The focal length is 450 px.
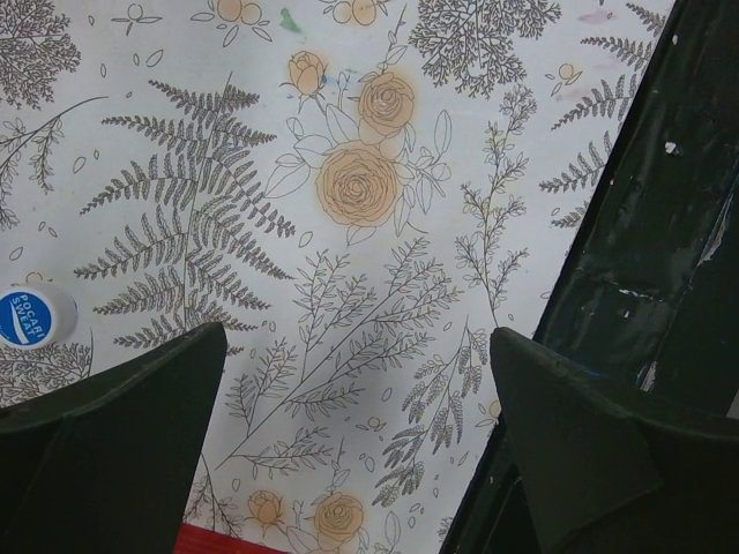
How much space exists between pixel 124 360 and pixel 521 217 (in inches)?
8.25

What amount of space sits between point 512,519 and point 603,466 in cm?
20.1

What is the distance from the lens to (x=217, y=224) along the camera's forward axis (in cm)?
21.5

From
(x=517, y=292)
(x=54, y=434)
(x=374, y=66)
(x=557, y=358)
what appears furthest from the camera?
(x=517, y=292)

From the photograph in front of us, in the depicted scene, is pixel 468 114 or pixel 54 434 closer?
pixel 54 434

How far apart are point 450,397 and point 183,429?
0.154 meters

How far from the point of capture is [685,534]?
0.063 metres

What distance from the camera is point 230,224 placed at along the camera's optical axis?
8.50 inches

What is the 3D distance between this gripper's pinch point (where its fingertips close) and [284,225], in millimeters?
89

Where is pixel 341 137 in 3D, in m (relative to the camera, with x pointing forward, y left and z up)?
(0.215, 0.009, 0.068)

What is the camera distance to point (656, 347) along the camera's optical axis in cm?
24.6

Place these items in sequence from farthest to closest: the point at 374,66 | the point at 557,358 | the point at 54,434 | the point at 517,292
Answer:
the point at 517,292 → the point at 374,66 → the point at 557,358 → the point at 54,434

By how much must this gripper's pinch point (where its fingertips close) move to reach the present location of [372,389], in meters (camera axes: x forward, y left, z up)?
(0.084, -0.008, -0.038)

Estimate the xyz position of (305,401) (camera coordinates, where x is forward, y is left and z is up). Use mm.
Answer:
(231, 28, -61)

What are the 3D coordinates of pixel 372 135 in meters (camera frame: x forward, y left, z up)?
(0.216, -0.006, 0.069)

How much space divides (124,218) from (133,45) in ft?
0.255

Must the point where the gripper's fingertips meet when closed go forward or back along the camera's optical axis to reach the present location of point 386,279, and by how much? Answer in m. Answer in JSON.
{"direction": "forward", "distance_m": 0.077}

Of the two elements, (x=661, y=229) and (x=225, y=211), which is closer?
(x=225, y=211)

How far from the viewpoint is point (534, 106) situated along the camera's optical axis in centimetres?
22.0

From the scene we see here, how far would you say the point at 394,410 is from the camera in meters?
0.236

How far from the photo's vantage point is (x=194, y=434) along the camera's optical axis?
126mm

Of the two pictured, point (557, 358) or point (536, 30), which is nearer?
point (557, 358)

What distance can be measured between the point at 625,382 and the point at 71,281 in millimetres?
291

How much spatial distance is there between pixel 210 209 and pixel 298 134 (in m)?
0.055

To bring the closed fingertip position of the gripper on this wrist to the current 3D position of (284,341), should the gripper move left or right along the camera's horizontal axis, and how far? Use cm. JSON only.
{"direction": "left", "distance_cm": 3.6}

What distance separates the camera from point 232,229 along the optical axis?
0.710 feet

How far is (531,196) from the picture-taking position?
0.227 meters
